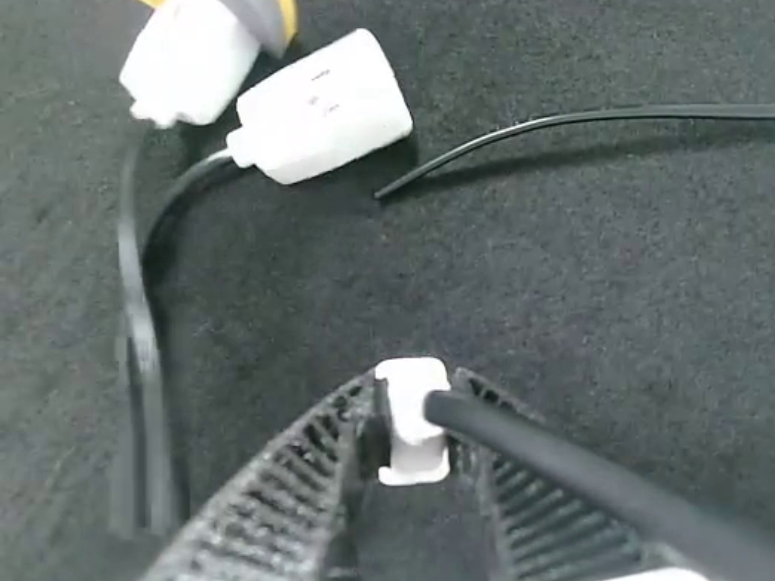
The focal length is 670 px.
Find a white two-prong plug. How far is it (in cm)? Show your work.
Location: (409, 425)
Opposite edges: (411, 358), (416, 483)
Apparent size = √((416 - 411)² + (483 - 358)²) = 125 px
Physical size ≈ 2.4 cm
Distance from the camera = focal length · physical size / apparent size = 670 · 2.4 / 125 = 12.9 cm
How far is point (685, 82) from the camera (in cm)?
21.9
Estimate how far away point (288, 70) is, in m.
0.21
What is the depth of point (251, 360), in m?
0.20
